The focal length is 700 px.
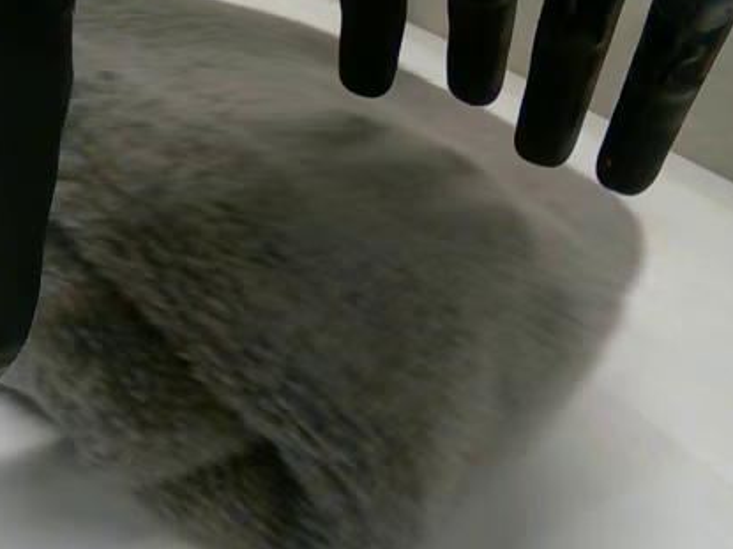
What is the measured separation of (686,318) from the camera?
11.64 inches

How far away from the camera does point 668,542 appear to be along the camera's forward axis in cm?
16.6

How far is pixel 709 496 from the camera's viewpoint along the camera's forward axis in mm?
188

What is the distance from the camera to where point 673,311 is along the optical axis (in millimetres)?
297

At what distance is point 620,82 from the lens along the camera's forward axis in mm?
770

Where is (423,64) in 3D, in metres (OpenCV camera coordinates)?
(0.054, -0.200, 0.680)

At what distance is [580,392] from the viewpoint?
21.3 cm

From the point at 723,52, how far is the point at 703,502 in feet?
2.096

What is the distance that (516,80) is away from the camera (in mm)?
812

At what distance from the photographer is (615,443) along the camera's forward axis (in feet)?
0.642

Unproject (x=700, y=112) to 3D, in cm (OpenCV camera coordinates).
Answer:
(33.5, -16.3, 71.5)

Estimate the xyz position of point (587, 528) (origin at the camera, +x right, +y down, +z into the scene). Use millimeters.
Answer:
(52, 61, 163)

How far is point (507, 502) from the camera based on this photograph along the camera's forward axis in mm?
164
